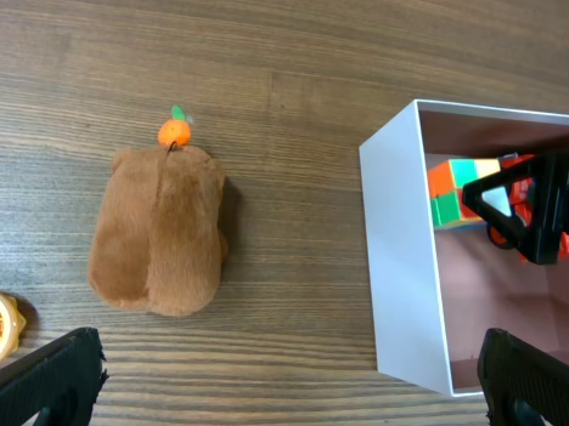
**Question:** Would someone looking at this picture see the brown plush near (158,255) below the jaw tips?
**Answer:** No.

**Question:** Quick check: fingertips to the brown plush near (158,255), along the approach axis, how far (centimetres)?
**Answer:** Approx. 10.5 cm.

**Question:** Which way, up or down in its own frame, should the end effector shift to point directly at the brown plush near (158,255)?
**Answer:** It's down.

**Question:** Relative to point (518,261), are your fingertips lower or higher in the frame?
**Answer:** In the frame, the fingertips appear lower than point (518,261).

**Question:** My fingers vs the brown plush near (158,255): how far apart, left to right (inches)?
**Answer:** Approximately 2.8 in to the left.

